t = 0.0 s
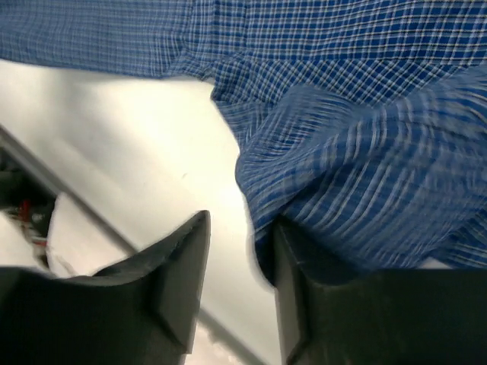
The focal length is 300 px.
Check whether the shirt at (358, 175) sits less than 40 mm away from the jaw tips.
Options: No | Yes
No
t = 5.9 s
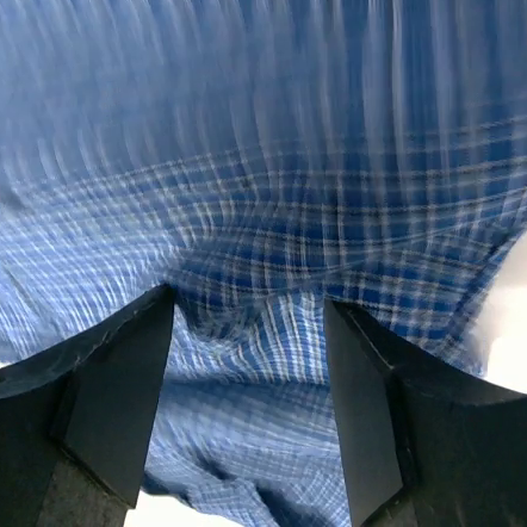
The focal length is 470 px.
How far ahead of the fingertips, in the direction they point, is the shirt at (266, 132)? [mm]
10 mm
